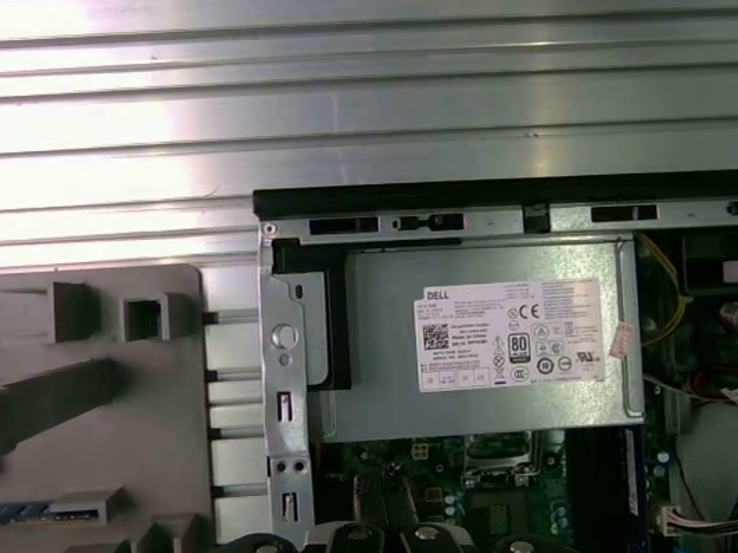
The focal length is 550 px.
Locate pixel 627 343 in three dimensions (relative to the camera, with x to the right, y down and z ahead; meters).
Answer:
(0.106, 0.027, 0.228)

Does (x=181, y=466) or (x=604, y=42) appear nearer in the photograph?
(x=181, y=466)

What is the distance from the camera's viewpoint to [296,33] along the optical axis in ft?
1.269

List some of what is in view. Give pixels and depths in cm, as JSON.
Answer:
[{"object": "grey fixture tray", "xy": [74, 316], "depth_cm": 34.8}, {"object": "grey power supply box", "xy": [482, 358], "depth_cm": 22.5}, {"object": "ribbed metal table", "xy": [323, 65], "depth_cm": 38.7}, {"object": "green motherboard", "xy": [440, 464], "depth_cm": 36.0}, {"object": "open computer case", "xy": [461, 198], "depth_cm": 21.5}]

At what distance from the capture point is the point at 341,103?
38.7 centimetres

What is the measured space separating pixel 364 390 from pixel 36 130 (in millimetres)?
313

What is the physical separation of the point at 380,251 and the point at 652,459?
26.4 centimetres

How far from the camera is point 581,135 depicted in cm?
39.6

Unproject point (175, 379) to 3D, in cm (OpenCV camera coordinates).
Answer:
(-13.2, 7.0, 36.7)

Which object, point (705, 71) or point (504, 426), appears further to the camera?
point (705, 71)

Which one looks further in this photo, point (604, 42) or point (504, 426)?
point (604, 42)

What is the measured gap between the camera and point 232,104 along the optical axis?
38.2 cm

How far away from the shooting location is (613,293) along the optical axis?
0.228m

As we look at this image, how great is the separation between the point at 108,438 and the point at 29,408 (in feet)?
0.376

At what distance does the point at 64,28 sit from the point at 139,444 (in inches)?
11.64

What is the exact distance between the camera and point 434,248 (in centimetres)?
22.4

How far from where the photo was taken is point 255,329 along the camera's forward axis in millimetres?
376

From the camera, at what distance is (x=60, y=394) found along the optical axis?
294 mm
